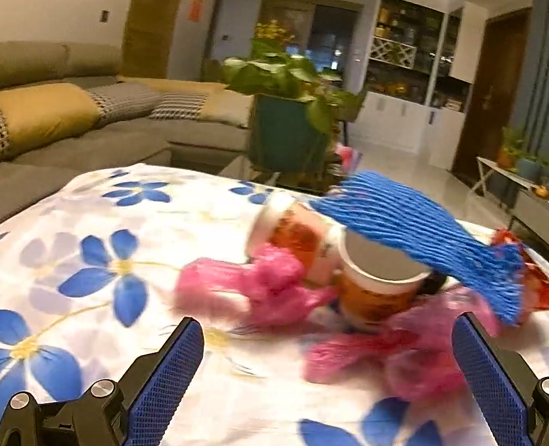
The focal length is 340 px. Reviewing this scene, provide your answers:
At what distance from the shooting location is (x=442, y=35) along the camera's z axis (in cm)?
391.4

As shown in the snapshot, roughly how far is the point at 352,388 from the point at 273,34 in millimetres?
3828

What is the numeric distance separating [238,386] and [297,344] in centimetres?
6.1

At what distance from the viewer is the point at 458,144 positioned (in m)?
3.994

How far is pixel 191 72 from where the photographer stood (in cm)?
386.1

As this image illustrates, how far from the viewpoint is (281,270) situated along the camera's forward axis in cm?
23.4

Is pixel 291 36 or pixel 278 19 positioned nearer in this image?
pixel 291 36

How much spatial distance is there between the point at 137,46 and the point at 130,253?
3.032 meters

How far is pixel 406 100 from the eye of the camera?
14.746 feet

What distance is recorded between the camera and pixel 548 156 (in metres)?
2.079

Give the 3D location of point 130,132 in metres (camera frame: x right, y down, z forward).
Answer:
(-0.733, -0.444, 1.522)

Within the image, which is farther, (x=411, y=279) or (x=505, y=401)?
(x=411, y=279)

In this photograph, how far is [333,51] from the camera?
4.493 m

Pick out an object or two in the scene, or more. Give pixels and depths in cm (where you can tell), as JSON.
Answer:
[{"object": "red wrapper", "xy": [535, 276], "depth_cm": 21.2}, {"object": "worktop", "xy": [58, 298], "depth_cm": 21.2}, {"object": "blue foam net", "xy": [415, 233]}]

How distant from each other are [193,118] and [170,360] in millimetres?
2064

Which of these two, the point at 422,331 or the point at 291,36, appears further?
the point at 291,36

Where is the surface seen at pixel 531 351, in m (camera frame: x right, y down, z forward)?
(0.213, 0.110, 0.205)

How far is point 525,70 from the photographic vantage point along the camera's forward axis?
2.406m
